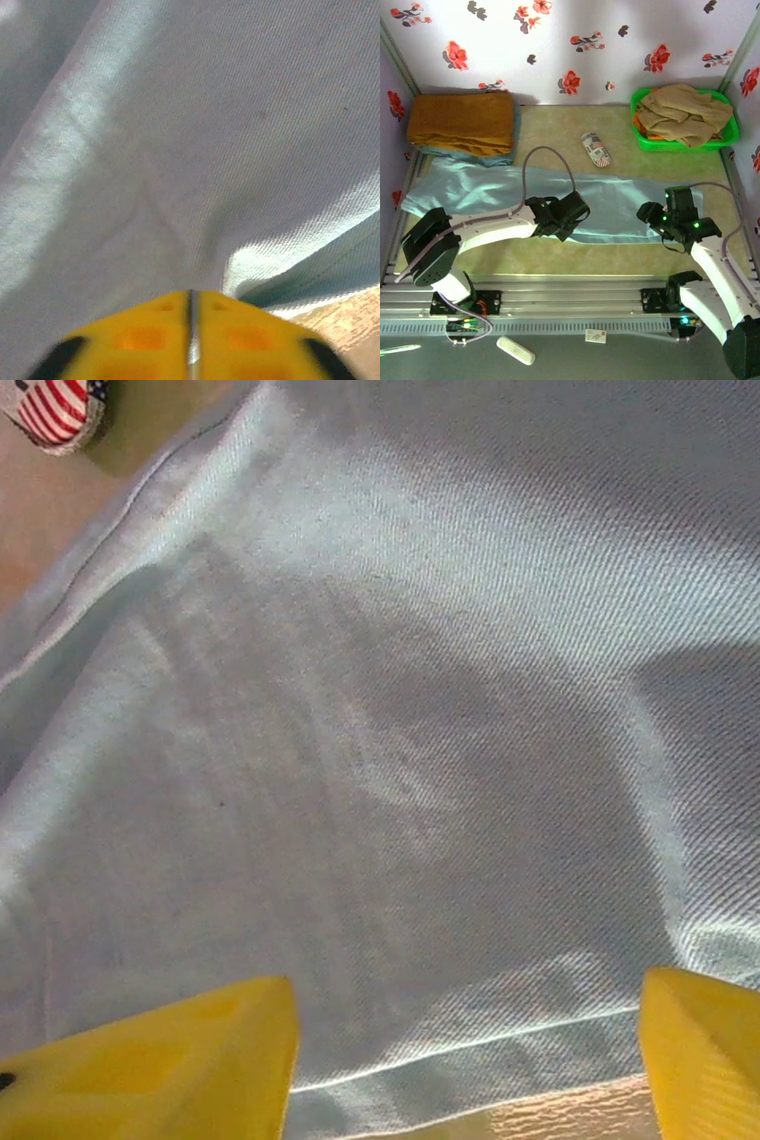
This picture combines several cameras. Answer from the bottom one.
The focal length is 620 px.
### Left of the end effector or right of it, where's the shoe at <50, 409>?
Left.

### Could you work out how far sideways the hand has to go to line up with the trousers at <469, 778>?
Right: 0.002 m.

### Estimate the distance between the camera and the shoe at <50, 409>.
0.237 m.

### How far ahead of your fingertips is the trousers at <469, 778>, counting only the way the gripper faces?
0.096 m.

